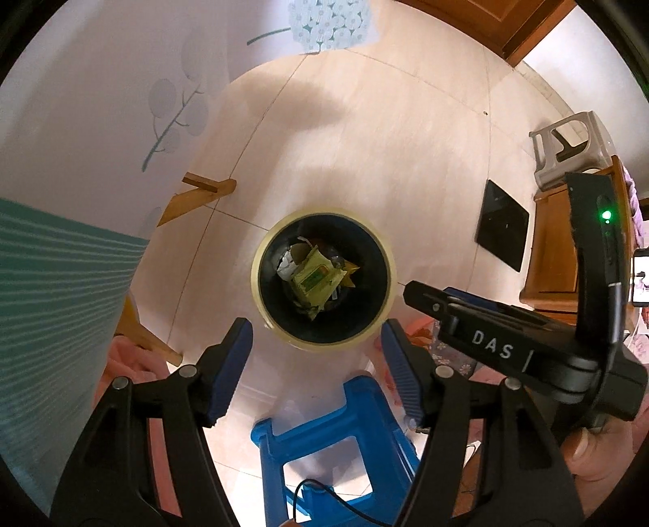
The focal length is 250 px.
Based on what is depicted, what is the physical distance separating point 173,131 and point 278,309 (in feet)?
1.387

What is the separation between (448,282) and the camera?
2.287ft

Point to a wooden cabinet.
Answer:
(556, 251)

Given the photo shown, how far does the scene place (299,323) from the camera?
520 mm

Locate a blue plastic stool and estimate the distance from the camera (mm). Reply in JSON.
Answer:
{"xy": [316, 446], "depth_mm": 452}

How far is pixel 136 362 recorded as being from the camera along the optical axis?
1.066 ft

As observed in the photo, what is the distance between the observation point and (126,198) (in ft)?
0.310

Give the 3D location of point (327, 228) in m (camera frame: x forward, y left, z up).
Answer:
(0.513, -0.018, 0.058)

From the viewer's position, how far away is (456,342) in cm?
10.7

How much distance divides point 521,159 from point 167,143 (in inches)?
48.65

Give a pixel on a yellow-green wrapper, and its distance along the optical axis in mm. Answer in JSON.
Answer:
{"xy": [314, 282], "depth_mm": 530}

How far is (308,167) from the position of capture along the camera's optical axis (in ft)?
2.227

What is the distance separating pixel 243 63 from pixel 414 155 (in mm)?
687

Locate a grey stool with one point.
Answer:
(572, 150)

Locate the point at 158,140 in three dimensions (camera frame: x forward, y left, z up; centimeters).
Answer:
(10.2, 8.5, 6.1)

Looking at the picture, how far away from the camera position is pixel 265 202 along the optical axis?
661mm

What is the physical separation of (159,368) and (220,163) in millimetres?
562

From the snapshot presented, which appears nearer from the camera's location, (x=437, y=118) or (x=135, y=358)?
(x=135, y=358)

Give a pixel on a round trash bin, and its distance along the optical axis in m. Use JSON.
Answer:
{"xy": [260, 280], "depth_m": 0.410}

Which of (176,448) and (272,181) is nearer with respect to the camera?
(176,448)

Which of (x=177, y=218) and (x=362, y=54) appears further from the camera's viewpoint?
(x=362, y=54)

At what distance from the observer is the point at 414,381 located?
0.231 ft
